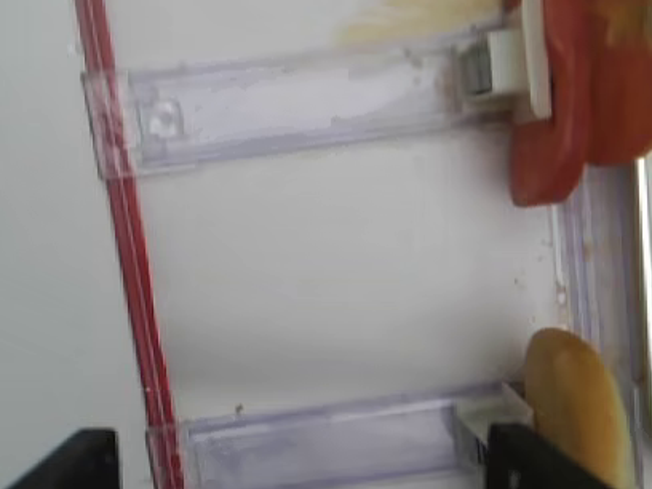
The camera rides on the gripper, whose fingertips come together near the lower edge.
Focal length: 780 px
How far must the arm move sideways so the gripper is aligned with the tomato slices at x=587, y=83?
Right 9.0 centimeters.
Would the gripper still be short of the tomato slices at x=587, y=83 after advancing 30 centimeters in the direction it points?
No.
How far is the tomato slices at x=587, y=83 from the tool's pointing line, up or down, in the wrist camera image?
Up 4.4 centimeters.
